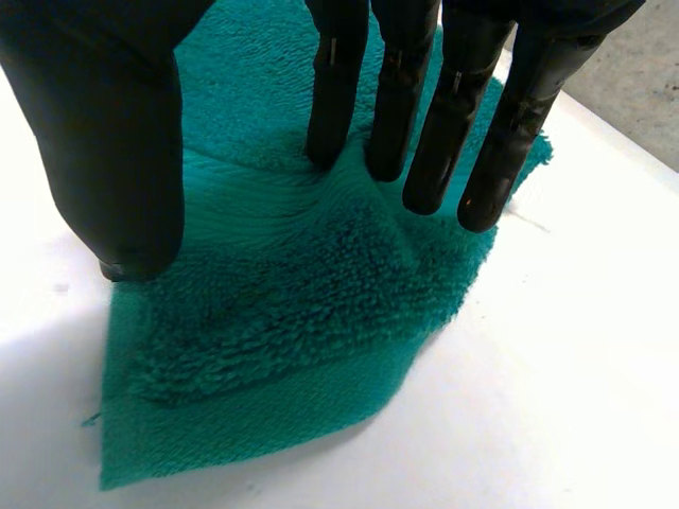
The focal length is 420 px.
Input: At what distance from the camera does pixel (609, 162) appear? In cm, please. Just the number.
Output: 41.5
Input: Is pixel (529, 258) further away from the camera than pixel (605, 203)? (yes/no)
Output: no
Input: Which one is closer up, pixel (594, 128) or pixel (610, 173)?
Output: pixel (610, 173)
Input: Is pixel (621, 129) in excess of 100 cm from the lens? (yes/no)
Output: no
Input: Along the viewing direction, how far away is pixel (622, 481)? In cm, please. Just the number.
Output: 13.6
